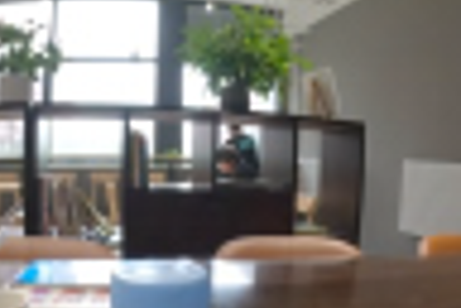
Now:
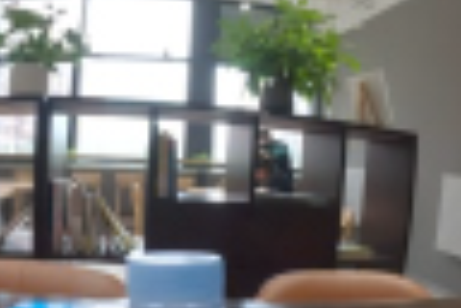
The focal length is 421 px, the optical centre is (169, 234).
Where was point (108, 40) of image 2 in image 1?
[79, 44]
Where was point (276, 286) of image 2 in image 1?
[229, 249]
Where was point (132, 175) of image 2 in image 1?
[106, 174]
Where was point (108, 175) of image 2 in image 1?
[83, 174]
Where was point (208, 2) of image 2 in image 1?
[175, 3]
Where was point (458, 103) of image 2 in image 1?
[416, 92]
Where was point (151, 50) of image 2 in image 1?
[120, 53]
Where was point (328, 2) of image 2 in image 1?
out of view
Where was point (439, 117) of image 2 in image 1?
[398, 107]
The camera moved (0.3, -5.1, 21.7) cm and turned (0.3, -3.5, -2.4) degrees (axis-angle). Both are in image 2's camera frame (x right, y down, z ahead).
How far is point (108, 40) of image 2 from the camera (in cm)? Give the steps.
In image 1: (79, 44)
Lens distortion: too large to triangulate
Depth by eye ≈ 582.9 cm
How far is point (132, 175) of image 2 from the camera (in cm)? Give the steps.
In image 1: (106, 174)
Lens distortion: small
Corrected for the turn = (106, 174) rotated by (-0.3, 3.5, 2.4) degrees = (135, 175)
Parallax in x = 135 − 132 = 3 px, too small to triangulate
Depth by eye ≈ 534.7 cm
